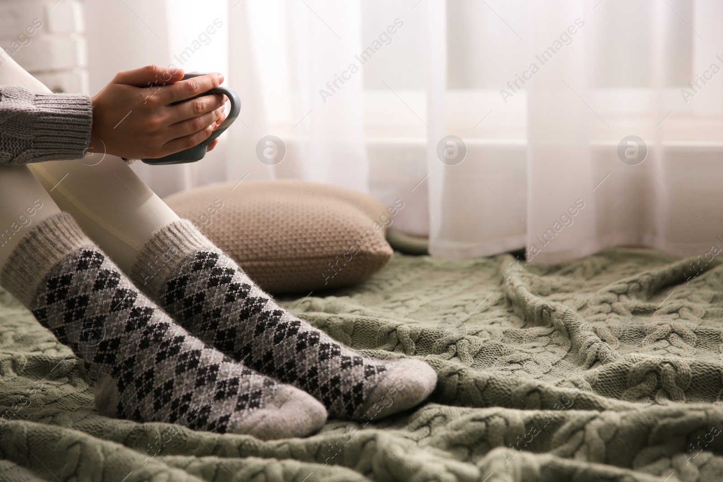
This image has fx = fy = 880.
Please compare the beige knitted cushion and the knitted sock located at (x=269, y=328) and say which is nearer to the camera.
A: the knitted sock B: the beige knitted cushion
A
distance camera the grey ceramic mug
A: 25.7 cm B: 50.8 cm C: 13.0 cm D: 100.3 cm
D
